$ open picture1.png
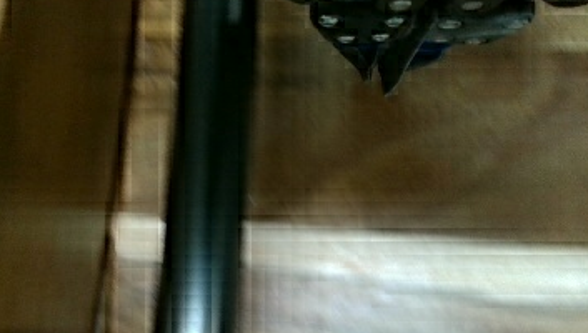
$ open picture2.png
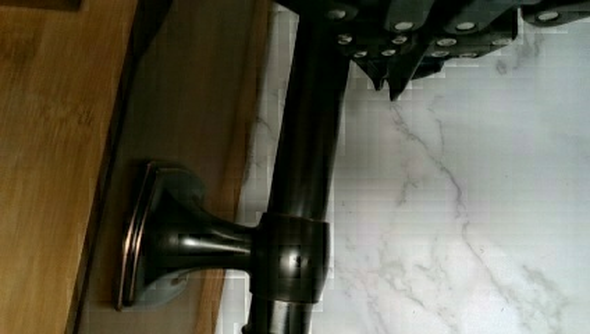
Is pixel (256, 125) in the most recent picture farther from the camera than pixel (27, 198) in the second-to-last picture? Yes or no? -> Yes.
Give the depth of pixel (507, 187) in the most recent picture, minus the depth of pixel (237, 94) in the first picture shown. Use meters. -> 0.072 m.
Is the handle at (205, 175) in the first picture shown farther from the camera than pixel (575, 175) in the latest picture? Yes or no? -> No.
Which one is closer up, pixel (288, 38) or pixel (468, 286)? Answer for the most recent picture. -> Pixel (468, 286).
